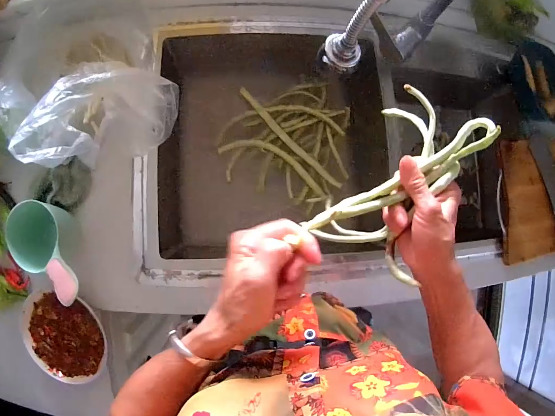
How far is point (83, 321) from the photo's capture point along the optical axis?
1.431ft

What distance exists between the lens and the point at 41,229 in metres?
0.356

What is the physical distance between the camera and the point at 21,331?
1.361ft

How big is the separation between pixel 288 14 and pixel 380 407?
0.575m

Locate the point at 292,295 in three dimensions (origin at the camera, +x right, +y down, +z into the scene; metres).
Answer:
(0.013, 0.074, 0.273)

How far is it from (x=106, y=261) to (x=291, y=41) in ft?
1.809

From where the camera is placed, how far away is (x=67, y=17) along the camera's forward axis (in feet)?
1.368

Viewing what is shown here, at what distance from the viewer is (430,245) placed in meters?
0.282

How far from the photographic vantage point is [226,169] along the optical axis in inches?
24.61

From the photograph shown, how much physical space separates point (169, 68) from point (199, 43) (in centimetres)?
7.7

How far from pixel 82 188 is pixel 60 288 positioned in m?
0.177

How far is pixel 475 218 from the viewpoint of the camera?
682 millimetres

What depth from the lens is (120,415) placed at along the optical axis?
26.5 cm

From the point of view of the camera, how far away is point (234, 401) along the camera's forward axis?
0.734 ft

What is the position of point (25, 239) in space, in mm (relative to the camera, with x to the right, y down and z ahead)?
(-341, 46, 355)

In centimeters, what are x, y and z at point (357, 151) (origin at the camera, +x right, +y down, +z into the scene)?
(16.2, -11.2, 65.1)

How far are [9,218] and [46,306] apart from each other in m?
0.165
